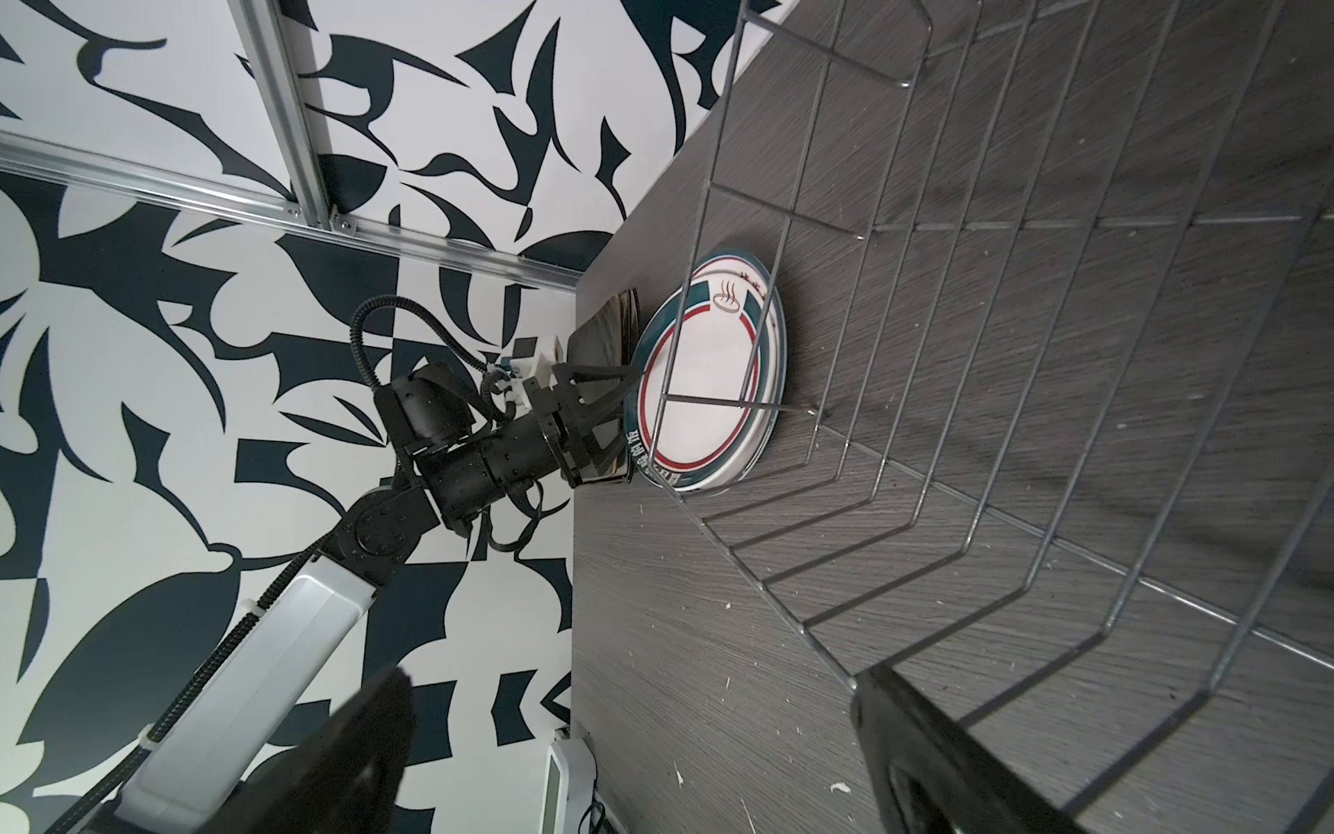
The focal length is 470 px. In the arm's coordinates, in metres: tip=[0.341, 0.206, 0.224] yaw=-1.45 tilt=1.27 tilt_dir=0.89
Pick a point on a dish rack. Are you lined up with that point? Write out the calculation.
Dish rack: pixel (1188, 406)
Spot straight below the gripper: (1132, 629)
Offset right in the picture ≈ 0.033 m
Offset up in the picture ≈ 0.074 m
Picture right, in the arm's axes = (cos(yaw), sin(yaw)) = (cos(-1.45), sin(-1.45)) = (0.121, -0.993)
Picture up, in the arm's axes = (-sin(yaw), cos(yaw)) = (0.993, 0.121)
Move = offset right * picture right + offset up * picture up = 0.033 * (0.121, -0.993) + 0.074 * (0.993, 0.121) = (0.077, -0.024) m
Goal = tip + move = (0.341, 0.206) + (0.077, -0.024) = (0.418, 0.182) m
Length of the move = sqrt(0.077^2 + (-0.024)^2) = 0.081 m
Lined up (within 0.02 m)? 0.081 >= 0.02, so no
